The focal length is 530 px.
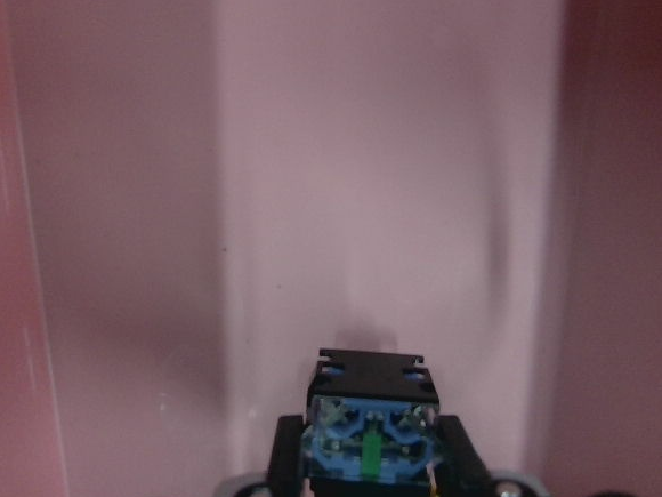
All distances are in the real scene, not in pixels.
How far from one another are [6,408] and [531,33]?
184 mm

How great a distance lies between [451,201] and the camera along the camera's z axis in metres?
0.160

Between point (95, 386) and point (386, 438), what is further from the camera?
point (95, 386)

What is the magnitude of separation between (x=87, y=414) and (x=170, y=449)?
0.029 meters

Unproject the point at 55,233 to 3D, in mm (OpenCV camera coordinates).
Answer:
(-83, -4, 159)

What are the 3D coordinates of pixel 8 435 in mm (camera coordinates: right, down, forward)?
(-93, 54, 152)

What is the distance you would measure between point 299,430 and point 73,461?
0.086 metres

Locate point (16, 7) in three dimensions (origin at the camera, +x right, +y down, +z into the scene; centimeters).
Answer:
(-8.6, -6.6, 14.5)

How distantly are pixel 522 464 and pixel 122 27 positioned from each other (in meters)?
0.185

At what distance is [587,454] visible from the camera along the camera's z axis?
0.180 meters

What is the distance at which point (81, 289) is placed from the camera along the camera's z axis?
163mm

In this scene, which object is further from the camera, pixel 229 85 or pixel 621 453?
pixel 621 453

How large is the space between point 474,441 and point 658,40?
0.134 meters

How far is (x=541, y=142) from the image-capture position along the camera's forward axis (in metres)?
0.157

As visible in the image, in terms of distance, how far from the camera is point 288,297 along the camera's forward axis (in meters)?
0.165

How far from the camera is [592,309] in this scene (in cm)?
16.8

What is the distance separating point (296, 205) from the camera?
159mm

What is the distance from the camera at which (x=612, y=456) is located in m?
0.180

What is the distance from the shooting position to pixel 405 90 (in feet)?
0.501

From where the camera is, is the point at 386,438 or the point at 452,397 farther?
the point at 452,397

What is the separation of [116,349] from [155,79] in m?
0.084
